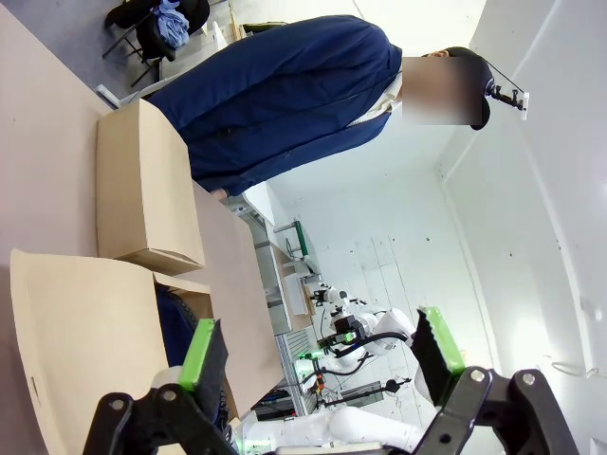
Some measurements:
spatial distance the box at x=80, y=326 to the pencil case at x=175, y=326	7 inches
the box at x=80, y=326 camera depth	10 inches
camera depth of pixel x=211, y=439	3 inches
pixel x=537, y=99–pixel x=40, y=152 distance	98 inches
distance camera to pixel x=374, y=65	26 inches
pixel x=360, y=75 depth value	26 inches
the pencil case at x=175, y=326 depth estimate	17 inches
camera range to pixel x=537, y=99	70 inches
